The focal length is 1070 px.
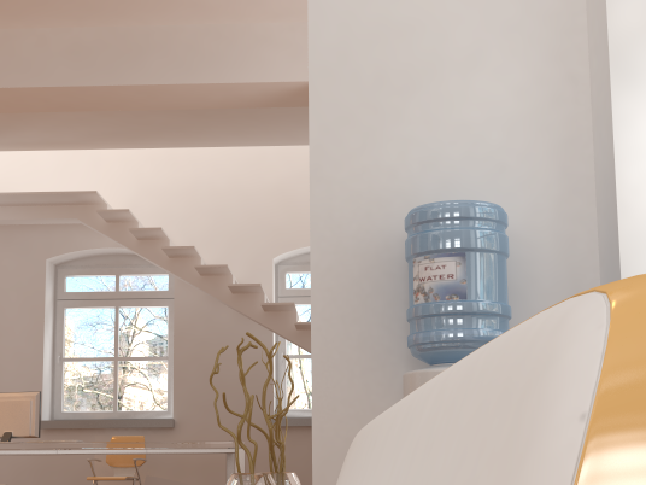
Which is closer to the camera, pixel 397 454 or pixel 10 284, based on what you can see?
pixel 397 454

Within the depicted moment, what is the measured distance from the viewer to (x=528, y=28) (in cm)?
436

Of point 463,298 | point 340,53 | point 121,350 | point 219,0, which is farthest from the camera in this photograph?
point 121,350

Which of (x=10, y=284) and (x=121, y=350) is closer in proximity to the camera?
(x=10, y=284)

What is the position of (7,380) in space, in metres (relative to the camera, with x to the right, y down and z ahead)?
(-3.13, 1.37, 10.51)

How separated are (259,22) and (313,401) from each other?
3.57 meters

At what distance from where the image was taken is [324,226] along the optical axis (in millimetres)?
4211

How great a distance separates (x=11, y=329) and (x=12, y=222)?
3.69ft

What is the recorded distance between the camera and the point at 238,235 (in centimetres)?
1076

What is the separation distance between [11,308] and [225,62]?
190 inches

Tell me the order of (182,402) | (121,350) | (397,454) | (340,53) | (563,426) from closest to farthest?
(563,426) < (397,454) < (340,53) < (182,402) < (121,350)

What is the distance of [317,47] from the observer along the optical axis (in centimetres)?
436

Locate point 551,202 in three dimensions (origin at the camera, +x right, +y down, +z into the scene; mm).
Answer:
(893, -156, 4213)

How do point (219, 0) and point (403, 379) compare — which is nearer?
point (403, 379)

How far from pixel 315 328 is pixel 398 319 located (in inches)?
12.8

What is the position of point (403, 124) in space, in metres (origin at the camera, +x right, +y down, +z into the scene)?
(0.32, -0.47, 4.29)

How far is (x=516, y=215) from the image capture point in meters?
4.20

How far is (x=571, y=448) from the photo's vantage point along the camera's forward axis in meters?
0.31

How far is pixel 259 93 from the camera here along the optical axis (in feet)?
23.4

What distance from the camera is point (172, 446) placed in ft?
27.4

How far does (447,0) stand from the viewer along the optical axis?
14.4 feet

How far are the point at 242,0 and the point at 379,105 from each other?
2.64 m

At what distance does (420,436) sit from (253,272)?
10.0 m
